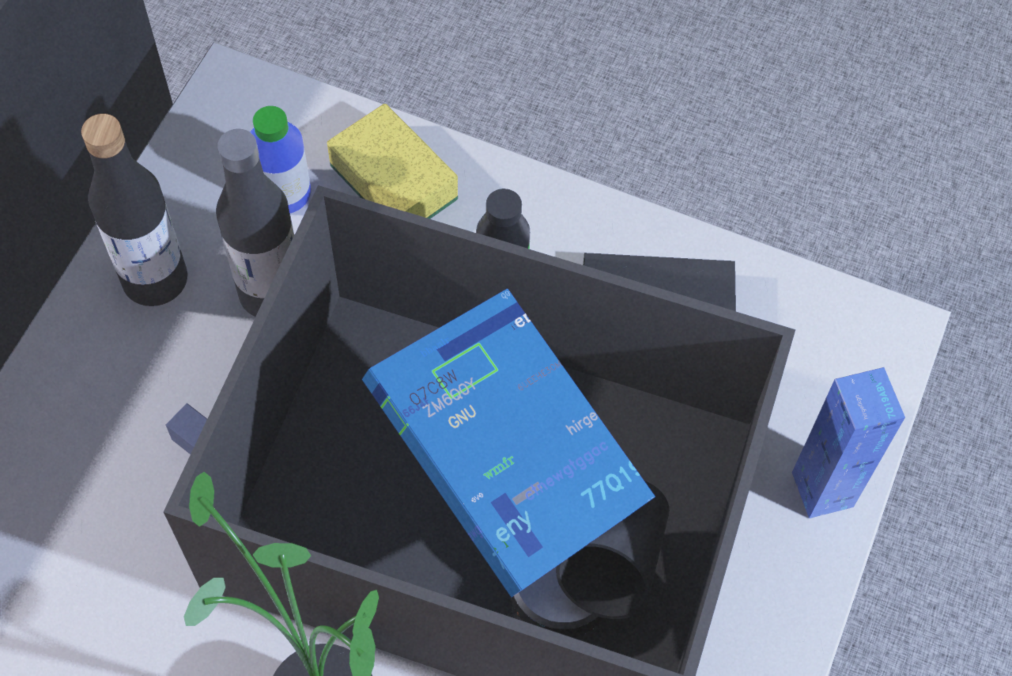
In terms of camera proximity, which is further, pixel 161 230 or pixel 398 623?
pixel 161 230

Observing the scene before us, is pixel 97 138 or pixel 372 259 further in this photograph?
pixel 372 259

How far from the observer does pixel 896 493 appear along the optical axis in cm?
228.2

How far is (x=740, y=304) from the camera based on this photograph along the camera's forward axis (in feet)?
4.692

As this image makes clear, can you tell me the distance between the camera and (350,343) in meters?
1.402

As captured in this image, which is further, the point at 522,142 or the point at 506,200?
the point at 522,142

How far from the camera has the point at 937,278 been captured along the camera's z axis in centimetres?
245.0

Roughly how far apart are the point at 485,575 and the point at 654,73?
1.490 meters

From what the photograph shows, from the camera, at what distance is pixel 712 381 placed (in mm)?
1326

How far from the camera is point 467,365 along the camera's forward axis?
1.197 meters

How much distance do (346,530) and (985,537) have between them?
1.247 meters

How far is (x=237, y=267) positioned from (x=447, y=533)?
0.288 metres

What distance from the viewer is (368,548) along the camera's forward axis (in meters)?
1.313

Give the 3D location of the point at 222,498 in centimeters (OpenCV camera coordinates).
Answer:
(-22.6, 12.8, 125.5)

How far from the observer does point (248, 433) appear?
1.271 meters

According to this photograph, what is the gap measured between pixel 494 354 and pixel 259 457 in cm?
24.7

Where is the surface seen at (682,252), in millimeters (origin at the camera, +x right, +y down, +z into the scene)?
(163, -78, 1454)

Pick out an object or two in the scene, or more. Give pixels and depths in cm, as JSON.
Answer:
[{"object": "bottle", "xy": [251, 219], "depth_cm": 127.9}, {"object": "cup", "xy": [610, 573], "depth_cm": 126.3}]
